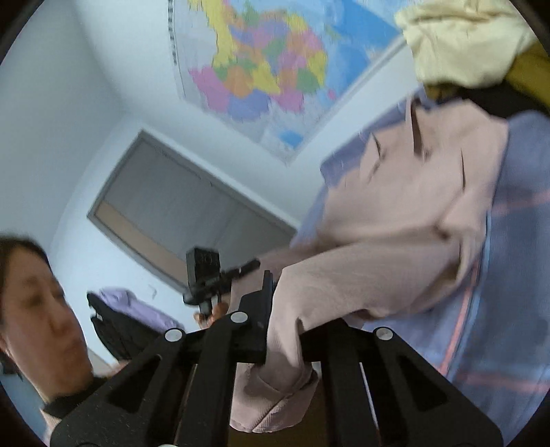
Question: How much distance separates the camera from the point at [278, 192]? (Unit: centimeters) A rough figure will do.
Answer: about 138 cm

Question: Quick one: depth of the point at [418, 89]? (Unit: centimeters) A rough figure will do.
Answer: about 29 cm

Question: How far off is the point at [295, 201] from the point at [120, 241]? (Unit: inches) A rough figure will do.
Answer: about 60 in

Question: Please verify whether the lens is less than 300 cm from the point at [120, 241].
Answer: yes

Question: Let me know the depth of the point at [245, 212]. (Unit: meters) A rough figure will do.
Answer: about 1.70 m

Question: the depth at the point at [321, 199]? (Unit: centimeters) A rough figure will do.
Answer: about 65 cm

